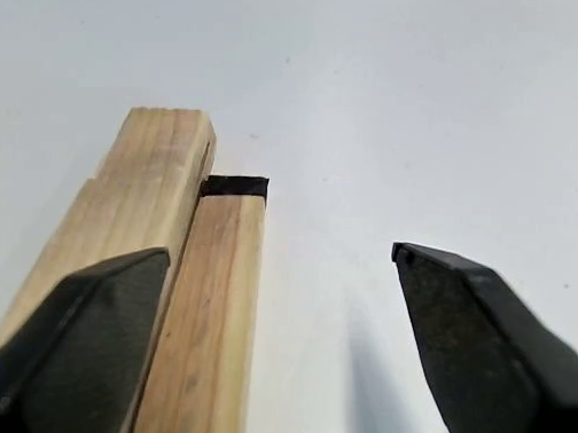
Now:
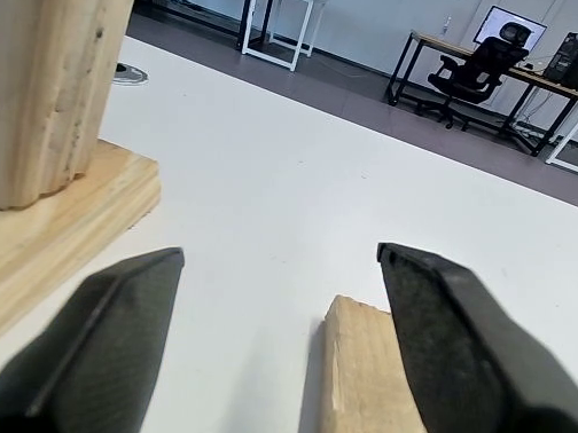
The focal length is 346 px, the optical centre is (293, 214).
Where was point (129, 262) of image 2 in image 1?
on the gripper
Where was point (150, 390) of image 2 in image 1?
on the gripper
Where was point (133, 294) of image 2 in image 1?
on the gripper
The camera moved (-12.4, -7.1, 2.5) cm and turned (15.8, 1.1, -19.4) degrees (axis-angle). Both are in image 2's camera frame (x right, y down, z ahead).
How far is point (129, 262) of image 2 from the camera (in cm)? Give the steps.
Same point in image 1: it moves with the camera, so can't triangulate
Depth ≈ 7.8 cm
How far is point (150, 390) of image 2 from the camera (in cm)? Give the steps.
Same point in image 1: it moves with the camera, so can't triangulate
Depth ≈ 8.2 cm
